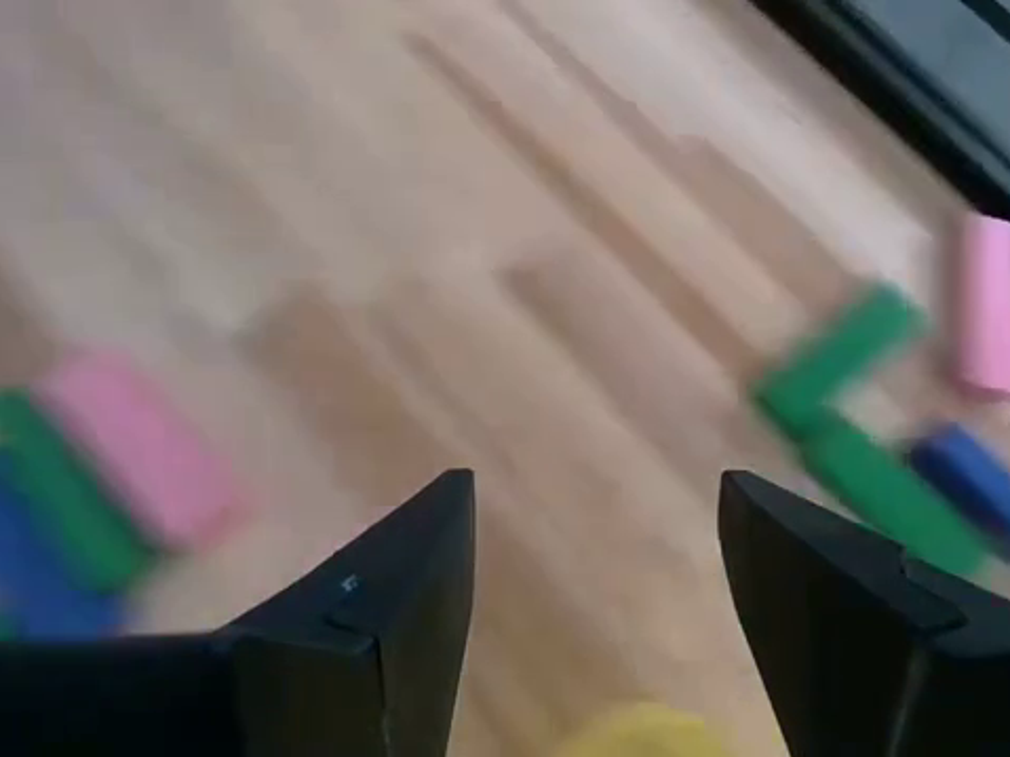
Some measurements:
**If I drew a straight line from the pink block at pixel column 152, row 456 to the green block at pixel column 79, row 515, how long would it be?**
1.1 inches

